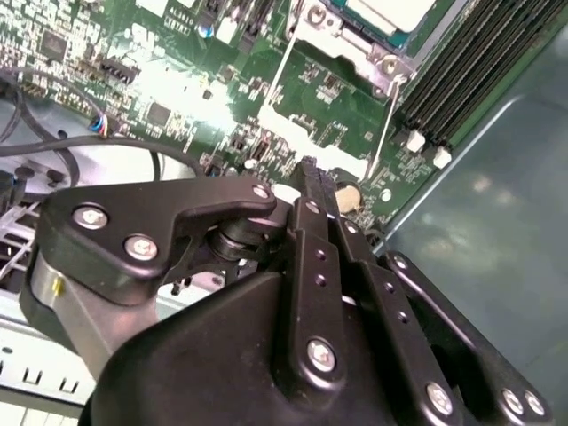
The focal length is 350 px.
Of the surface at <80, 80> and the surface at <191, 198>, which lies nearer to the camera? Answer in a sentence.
Of the surface at <80, 80> and the surface at <191, 198>, the shallower in depth is the surface at <191, 198>.
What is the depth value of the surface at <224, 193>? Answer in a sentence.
In camera coordinates, the surface at <224, 193> has a depth of 4.1 inches.
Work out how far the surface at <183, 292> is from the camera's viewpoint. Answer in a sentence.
The picture puts the surface at <183, 292> at a depth of 6.3 inches.
